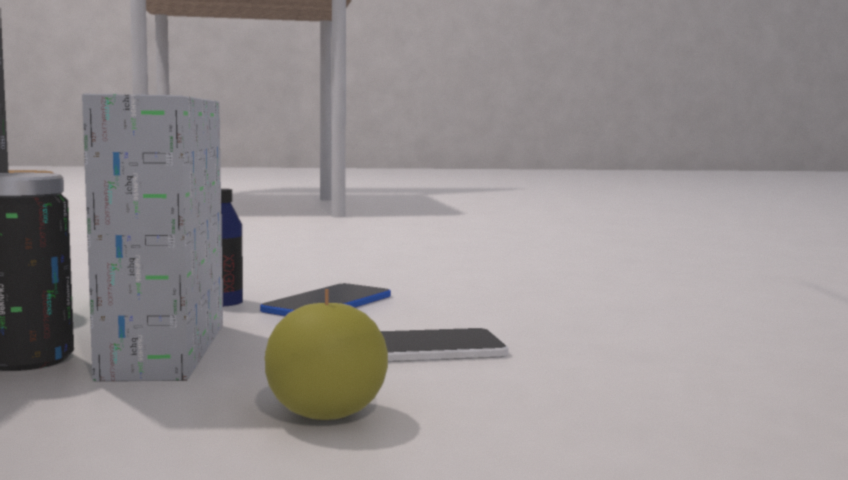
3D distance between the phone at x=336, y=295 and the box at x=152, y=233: 0.3 metres
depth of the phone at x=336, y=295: 0.9 metres
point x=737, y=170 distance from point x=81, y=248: 3.3 metres
